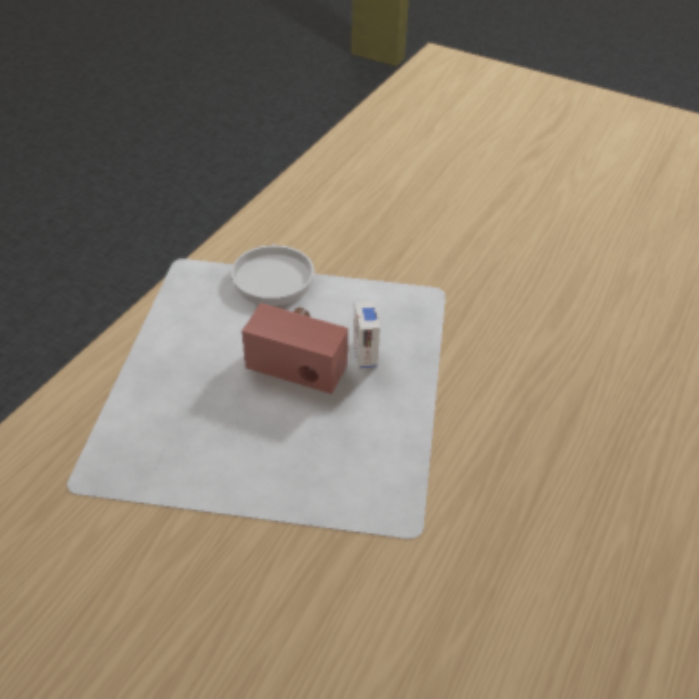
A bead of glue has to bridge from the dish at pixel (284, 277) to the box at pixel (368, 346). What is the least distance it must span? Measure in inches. Roughly 3.4 inches
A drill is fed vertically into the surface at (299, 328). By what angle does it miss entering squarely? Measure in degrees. Roughly 0°
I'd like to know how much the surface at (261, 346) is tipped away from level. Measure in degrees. Roughly 89°
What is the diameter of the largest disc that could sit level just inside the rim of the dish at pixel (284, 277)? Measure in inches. Roughly 3.4 inches
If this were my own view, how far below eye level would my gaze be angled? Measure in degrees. Roughly 45°
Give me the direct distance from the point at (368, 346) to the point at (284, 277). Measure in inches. Roughly 6.4 inches
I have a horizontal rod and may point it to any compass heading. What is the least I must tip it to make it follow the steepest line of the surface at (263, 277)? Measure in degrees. Roughly 0°
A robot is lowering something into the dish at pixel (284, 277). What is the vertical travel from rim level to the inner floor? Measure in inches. Roughly 0.4 inches
